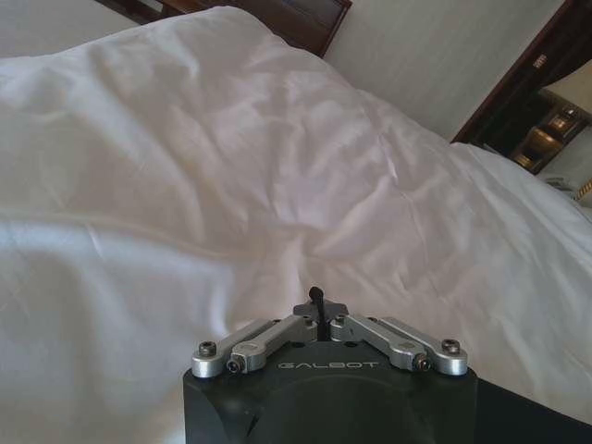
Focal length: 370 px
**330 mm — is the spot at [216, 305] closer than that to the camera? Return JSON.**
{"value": true}

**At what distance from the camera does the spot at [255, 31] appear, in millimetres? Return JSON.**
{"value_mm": 1076}

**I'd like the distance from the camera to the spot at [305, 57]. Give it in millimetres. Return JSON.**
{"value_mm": 1120}

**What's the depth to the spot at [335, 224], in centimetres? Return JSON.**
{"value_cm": 41.9}

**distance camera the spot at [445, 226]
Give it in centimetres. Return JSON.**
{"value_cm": 58.7}

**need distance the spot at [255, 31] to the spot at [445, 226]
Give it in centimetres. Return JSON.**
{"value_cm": 84.0}

